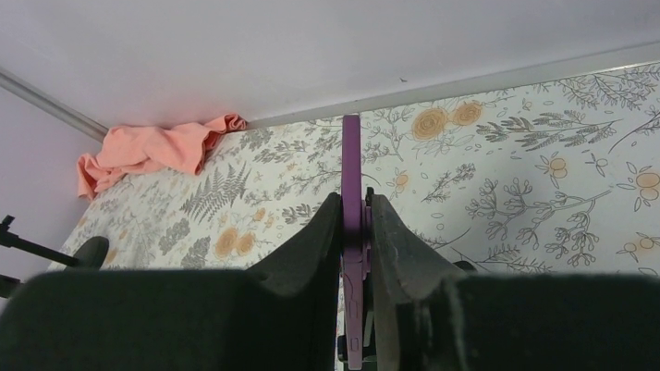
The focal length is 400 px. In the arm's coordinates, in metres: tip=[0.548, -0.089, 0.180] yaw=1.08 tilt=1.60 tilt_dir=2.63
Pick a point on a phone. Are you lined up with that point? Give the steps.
Phone: at (350, 149)
Where the gripper would land if lowered vertically: (509, 329)
Offset right in the picture ≈ 0.002 m
Offset up in the picture ≈ 0.020 m
Picture right, in the arm's axes = (cos(yaw), sin(yaw)) = (cos(1.08), sin(1.08)) = (0.471, 0.882)
Picture up, in the arm's axes = (-sin(yaw), cos(yaw)) = (-0.882, 0.471)
Move = offset right × picture right + offset up × picture up = 0.002 × (0.471, 0.882) + 0.020 × (-0.882, 0.471) = (-0.017, 0.011) m
Target = tip + move = (0.548, -0.089) + (-0.017, 0.011) = (0.531, -0.078) m
Length of the move = √((-0.017)² + 0.011²) = 0.02025 m
Lined up (within 0.02 m)? 0.02025 ≥ 0.02, so no
